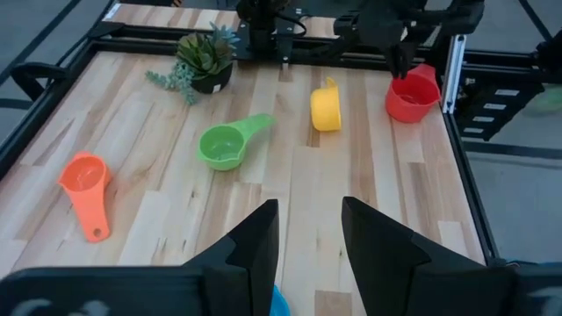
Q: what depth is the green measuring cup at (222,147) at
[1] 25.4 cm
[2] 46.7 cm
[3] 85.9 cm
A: 2
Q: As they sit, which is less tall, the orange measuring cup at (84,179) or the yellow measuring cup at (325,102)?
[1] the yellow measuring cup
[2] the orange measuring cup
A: 2
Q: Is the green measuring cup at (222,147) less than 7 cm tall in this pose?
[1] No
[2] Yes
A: 2
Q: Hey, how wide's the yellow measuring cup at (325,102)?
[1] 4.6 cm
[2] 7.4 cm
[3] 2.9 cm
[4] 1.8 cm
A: 1
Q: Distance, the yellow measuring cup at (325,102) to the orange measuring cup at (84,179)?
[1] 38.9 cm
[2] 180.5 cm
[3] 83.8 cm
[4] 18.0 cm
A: 1
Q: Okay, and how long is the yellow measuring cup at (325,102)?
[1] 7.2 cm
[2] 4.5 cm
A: 1
